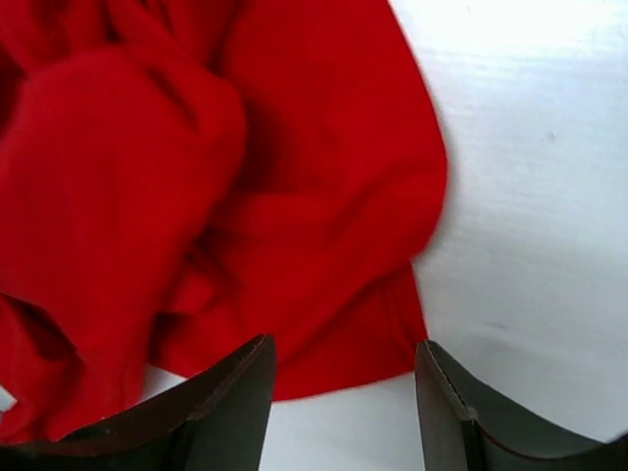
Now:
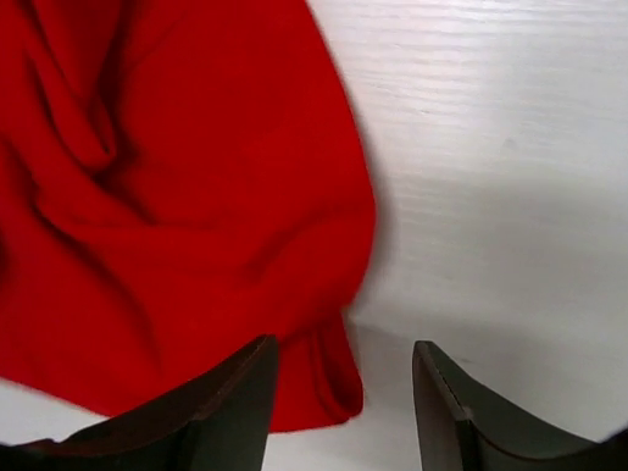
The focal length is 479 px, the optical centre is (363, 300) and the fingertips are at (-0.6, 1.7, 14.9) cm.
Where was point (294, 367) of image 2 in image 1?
[366, 320]
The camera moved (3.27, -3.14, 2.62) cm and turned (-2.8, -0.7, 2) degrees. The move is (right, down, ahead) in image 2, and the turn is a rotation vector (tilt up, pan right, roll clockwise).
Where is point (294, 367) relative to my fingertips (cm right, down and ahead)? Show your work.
Same point in image 1: (366, 320)
Lens distortion: small
Without the rotation = (366, 320) rotated by (2.8, 0.7, -2) degrees = (372, 296)
Shift in x = 372 − 294 = 78 px
Pixels from centre = 372 − 363 = 9 px
Depth = (focal length × move right − pixels from centre × move ahead) / shift = (479 × 3.27 − 9 × 2.62) / 78 = (1566.33 − 23.58) / 78 = 1542.75 / 78 = 19.8 cm
Right of the camera = (x − centre x) × depth / focal length = (294 − 363) × 19.8 / 479 = -2.9 cm
Down from the camera = (y − centre y) × depth / focal length = (367 − 300) × 19.8 / 479 = 2.8 cm
Offset = (right, down, depth) − fingertips = (-2.9, 2.8, 19.8) − (-0.6, 1.7, 14.9) = (-2.3, 1.1, 4.9) cm
Between the fingers? no
